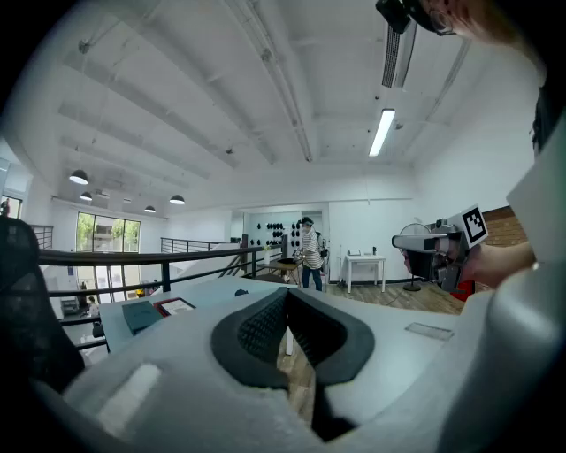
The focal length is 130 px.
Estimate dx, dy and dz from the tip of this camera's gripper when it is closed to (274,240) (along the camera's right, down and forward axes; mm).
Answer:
(-491, 744, 5741)

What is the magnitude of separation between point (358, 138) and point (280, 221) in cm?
427.8

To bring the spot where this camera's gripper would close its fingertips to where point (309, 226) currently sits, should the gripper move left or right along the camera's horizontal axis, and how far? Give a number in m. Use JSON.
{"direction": "right", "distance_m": 0.458}

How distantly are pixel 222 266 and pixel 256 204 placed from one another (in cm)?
212.4

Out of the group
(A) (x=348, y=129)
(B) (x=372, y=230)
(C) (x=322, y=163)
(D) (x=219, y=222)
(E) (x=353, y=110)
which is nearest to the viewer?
(E) (x=353, y=110)

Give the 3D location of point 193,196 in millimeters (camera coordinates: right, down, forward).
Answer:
(-4254, -1172, 5390)

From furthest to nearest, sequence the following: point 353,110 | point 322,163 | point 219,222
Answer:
point 219,222 > point 322,163 > point 353,110

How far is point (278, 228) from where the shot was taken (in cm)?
589.1

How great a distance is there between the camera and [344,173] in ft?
11.192

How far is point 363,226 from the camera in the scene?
3.121 m

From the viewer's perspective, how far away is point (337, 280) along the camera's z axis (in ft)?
10.232

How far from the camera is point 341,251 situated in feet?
10.517

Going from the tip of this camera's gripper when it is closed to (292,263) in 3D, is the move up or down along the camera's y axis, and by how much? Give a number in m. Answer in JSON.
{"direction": "down", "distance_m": 0.701}

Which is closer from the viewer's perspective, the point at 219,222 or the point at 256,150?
the point at 256,150

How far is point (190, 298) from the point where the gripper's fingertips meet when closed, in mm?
1042

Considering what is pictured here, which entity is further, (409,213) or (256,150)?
(256,150)

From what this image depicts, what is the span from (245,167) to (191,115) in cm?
254.0

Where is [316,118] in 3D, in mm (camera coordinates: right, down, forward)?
(631, -2149, 2306)

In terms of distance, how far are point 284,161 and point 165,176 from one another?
15.042 feet

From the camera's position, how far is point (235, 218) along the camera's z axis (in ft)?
20.944

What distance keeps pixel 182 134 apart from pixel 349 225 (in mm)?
4866

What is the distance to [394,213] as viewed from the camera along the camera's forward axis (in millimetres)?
2870

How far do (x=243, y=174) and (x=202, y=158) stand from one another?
150.1 centimetres

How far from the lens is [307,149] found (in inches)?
125.79

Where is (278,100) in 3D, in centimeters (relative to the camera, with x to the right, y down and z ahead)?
(-14.1, -231.8, 201.1)

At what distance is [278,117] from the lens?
95.82 inches

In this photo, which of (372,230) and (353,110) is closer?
(353,110)
